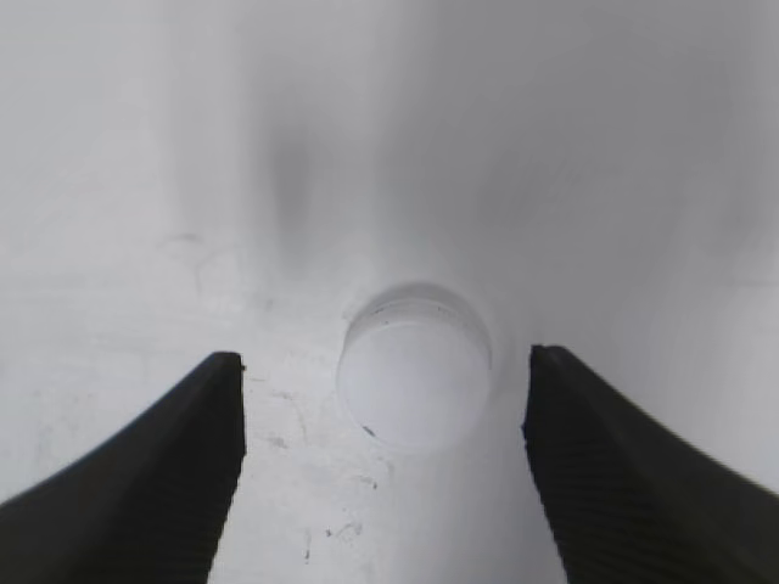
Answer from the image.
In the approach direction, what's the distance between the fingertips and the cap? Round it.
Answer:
Roughly 3 centimeters.
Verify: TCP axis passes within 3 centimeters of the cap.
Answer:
Yes.
